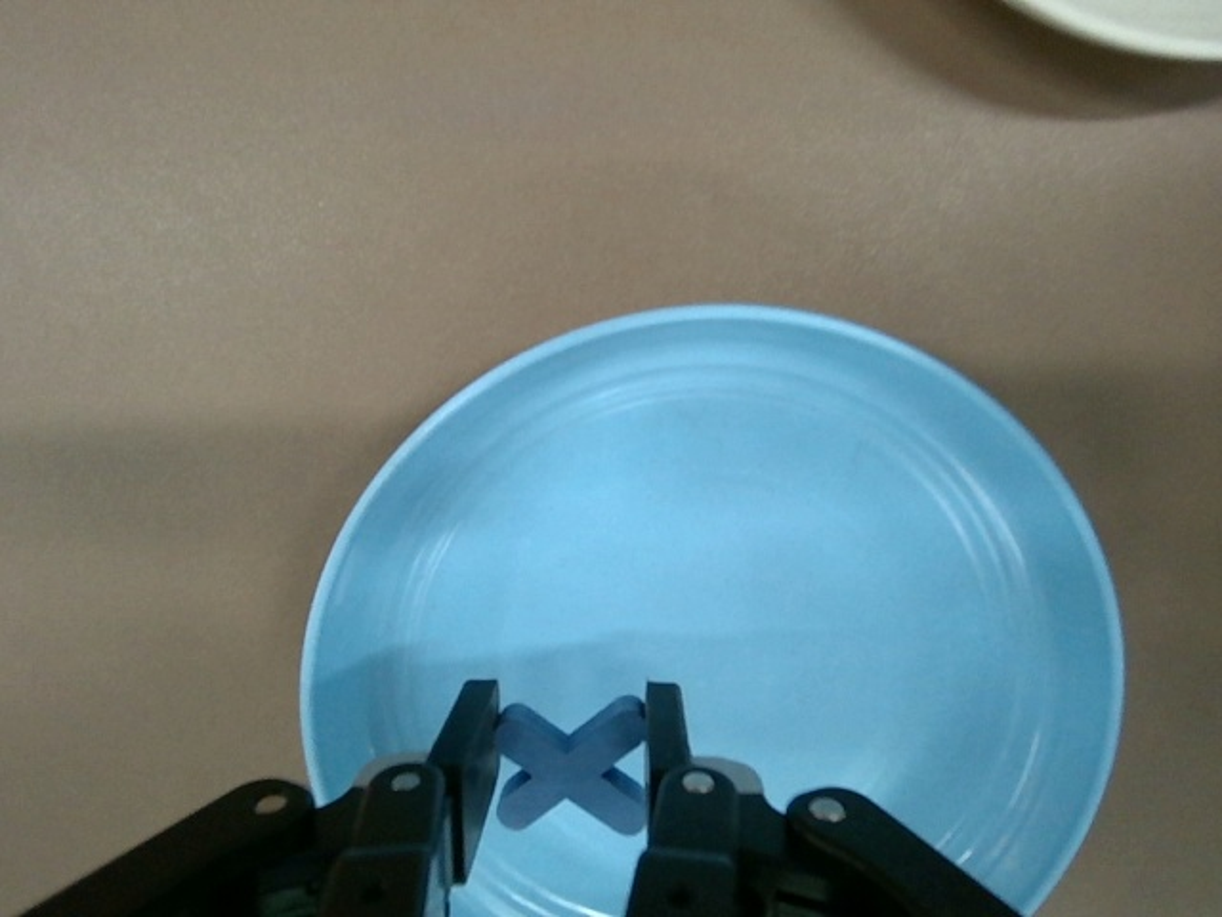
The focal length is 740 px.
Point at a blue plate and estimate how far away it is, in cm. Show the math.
Pixel: (757, 507)
Edge pixels: (348, 522), (1121, 644)
Apparent size = √((1121 − 348)² + (644 − 522)²) = 783 px
Real size ≈ 18.0 cm
Distance = focal length × real size ÷ apparent size = 740 × 18.0 ÷ 783 = 17.0 cm
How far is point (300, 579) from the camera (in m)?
0.20
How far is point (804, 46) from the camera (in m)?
0.17
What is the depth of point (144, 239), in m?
0.18
